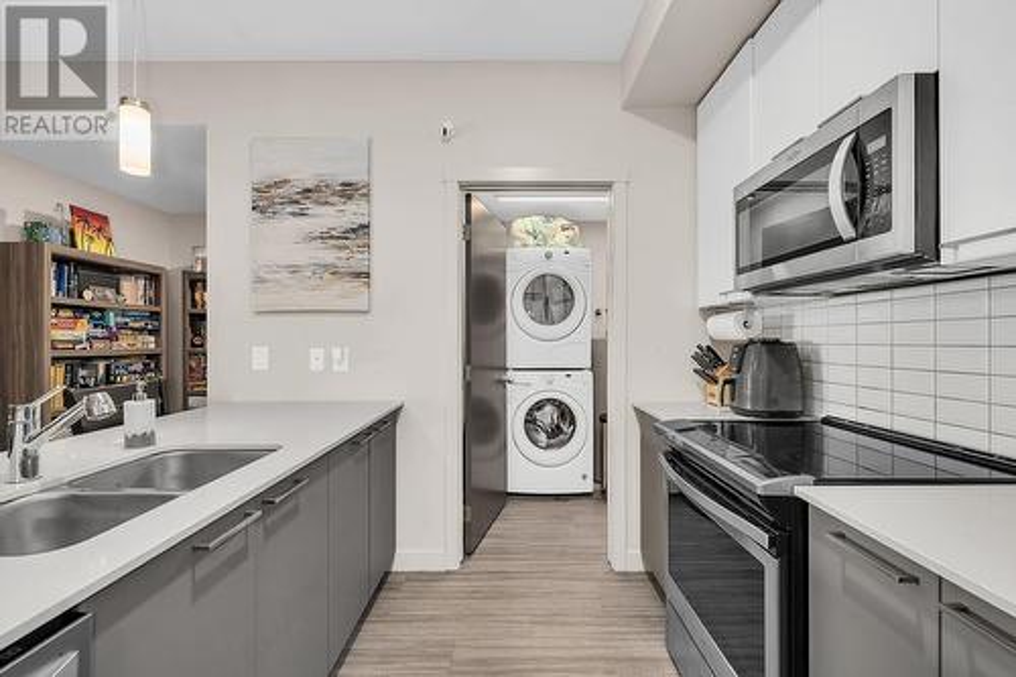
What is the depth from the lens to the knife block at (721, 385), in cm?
267.6
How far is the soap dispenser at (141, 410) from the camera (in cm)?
173.3
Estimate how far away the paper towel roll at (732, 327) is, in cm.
251.4
